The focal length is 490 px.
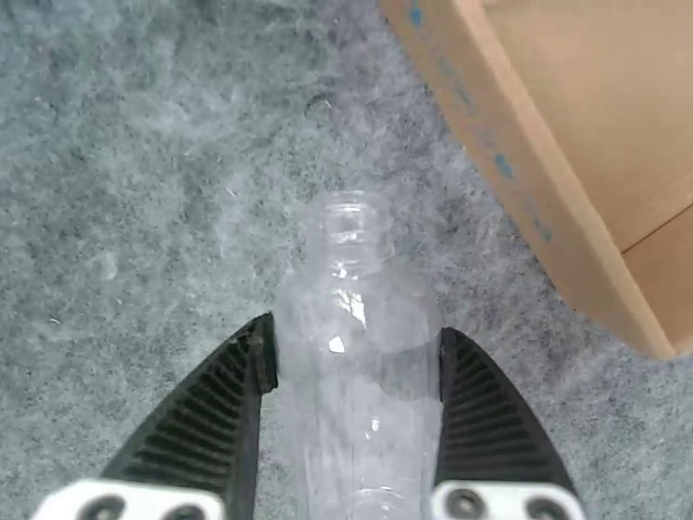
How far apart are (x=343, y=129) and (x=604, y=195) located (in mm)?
93

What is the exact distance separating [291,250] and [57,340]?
0.280 ft

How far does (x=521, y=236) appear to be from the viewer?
6.85 inches

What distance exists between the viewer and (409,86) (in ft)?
0.521

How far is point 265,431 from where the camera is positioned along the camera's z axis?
18.1 centimetres

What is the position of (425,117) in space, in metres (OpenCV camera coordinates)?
(0.022, -0.047, 0.162)

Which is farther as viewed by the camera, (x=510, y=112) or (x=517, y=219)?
(x=517, y=219)

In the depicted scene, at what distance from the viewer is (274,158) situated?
6.30 inches

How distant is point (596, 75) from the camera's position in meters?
0.161

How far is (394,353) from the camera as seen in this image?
133 mm

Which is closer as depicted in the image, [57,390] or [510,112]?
[510,112]

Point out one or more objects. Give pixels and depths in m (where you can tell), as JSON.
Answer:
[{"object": "cardboard box", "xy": [563, 130], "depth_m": 0.164}, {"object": "clear bottle", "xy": [356, 314]}]

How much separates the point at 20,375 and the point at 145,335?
1.81 inches

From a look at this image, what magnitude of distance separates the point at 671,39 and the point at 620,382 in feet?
0.412

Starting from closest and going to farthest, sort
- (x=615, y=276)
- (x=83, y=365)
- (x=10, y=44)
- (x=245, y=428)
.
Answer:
(x=245, y=428) → (x=615, y=276) → (x=10, y=44) → (x=83, y=365)

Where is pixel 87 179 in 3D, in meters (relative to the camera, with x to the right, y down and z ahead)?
(-0.086, -0.026, 0.156)

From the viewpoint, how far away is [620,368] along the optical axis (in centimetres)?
19.2

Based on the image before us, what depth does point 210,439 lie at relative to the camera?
0.298 feet
